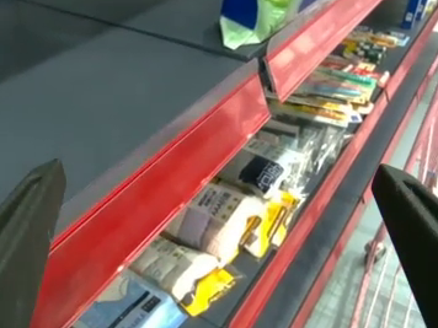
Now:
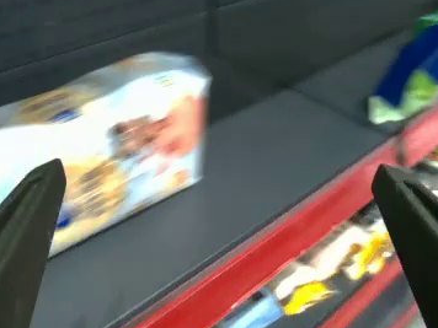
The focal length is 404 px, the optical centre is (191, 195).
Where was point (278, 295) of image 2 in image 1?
[177, 295]
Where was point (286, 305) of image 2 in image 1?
[189, 305]
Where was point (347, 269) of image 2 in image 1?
[250, 247]
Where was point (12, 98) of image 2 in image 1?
out of view
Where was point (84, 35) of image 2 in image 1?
out of view
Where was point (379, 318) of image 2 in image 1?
[296, 289]
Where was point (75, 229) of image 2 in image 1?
out of view
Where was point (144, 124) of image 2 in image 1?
out of view
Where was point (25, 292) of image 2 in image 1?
on the gripper
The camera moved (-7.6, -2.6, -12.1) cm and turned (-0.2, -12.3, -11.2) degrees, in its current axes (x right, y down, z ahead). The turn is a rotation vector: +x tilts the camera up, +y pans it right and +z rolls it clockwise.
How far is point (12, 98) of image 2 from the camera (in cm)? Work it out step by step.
In image 1: out of view, so can't triangulate
Depth ~ 46.1 cm
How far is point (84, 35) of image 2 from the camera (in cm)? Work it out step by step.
In image 1: out of view, so can't triangulate
Depth ~ 47.7 cm
